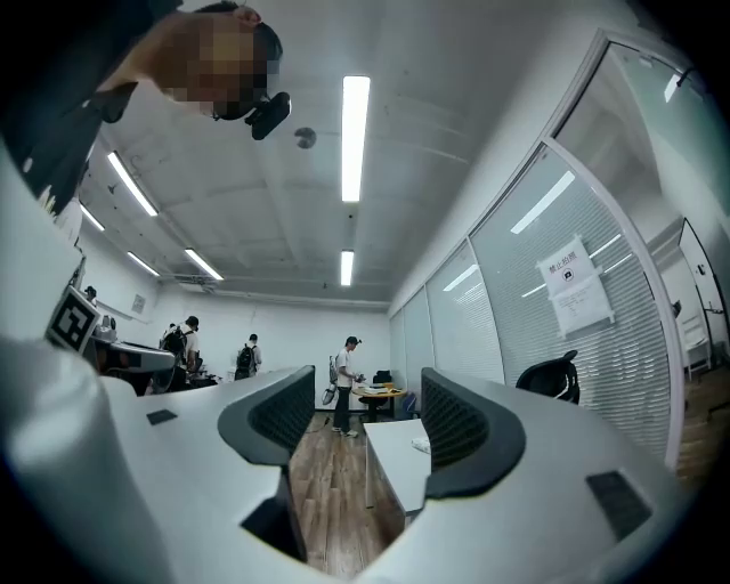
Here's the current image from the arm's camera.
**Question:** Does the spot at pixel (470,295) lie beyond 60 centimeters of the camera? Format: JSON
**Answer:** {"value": true}

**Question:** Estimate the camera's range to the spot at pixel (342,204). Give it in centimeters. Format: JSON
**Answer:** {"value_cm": 282.7}

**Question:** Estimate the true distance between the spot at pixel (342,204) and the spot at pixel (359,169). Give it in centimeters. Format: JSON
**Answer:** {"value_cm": 144.2}

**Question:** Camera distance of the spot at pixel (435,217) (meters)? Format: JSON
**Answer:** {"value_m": 2.282}

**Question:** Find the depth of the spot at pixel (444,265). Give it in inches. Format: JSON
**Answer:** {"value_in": 80.6}

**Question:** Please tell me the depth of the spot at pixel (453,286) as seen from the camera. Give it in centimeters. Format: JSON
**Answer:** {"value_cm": 183.8}

